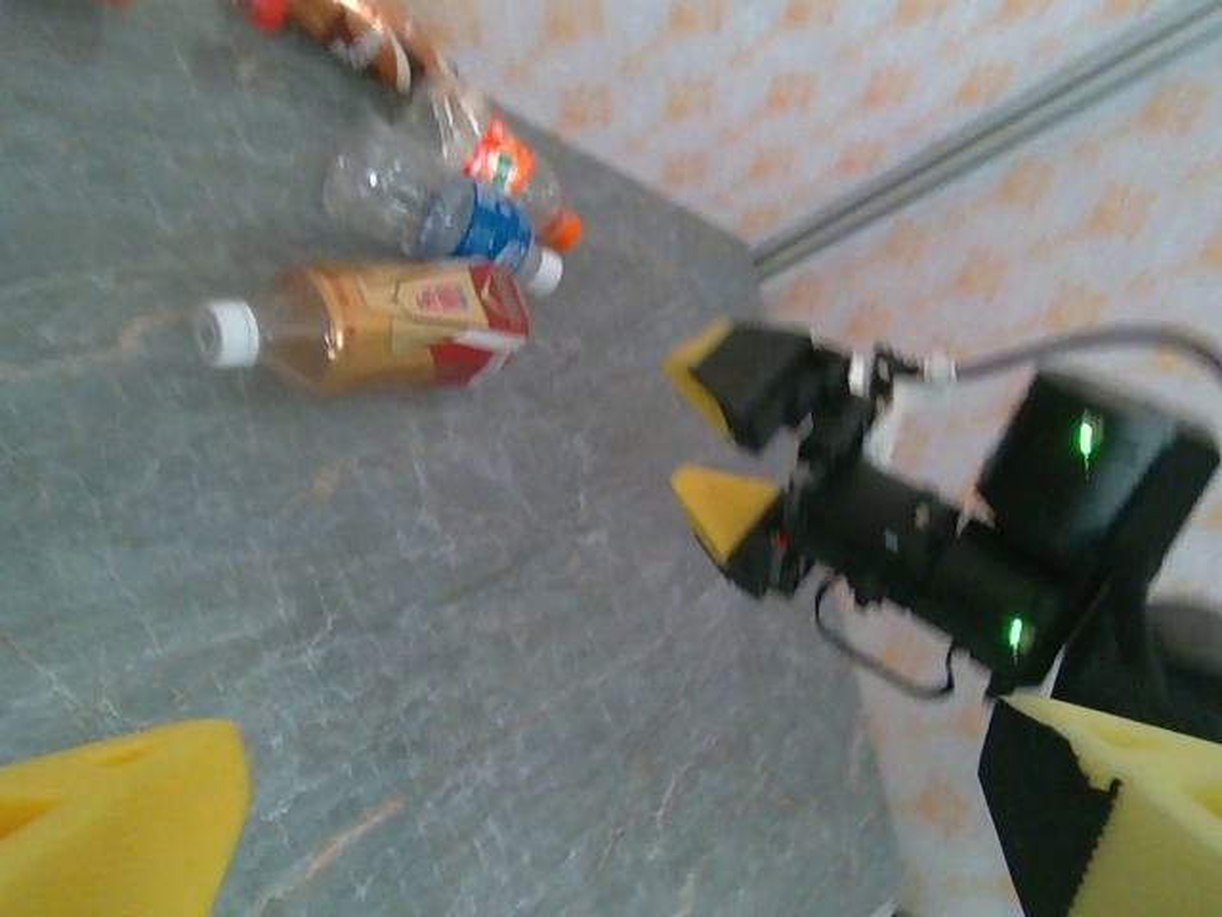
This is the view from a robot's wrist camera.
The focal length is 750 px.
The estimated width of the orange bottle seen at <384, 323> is 63 millimetres.
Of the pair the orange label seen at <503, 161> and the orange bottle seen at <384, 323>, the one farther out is the orange label.
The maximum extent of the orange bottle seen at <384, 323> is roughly 180 millimetres.
